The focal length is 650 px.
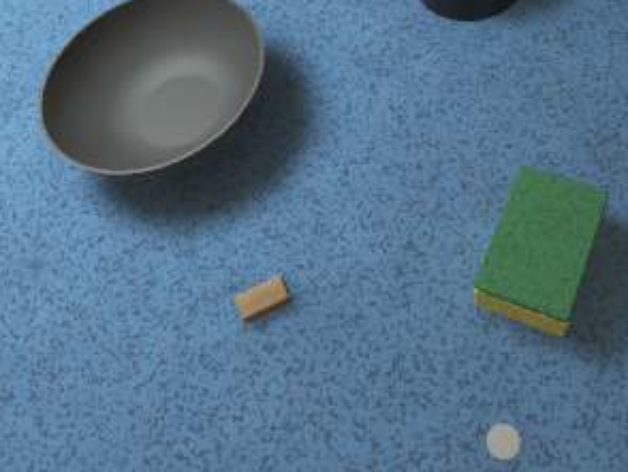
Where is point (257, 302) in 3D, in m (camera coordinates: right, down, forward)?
(-0.039, 0.047, 0.490)

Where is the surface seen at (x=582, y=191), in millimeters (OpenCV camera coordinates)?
(186, -30, 428)

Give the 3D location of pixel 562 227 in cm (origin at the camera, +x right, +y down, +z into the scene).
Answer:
(16.8, -0.5, 42.1)

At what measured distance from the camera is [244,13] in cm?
55.1

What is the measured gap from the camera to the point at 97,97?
23.62 inches

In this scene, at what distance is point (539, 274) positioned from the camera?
0.413 metres

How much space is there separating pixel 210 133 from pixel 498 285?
0.287 m

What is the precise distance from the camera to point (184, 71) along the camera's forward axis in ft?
1.999

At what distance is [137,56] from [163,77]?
30 mm

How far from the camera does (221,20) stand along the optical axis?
23.01 inches

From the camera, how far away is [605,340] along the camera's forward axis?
0.424m

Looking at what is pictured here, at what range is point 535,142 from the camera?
0.496 meters

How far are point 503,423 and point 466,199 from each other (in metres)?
0.165

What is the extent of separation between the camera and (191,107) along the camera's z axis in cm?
59.0

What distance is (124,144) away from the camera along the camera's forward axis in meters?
0.586
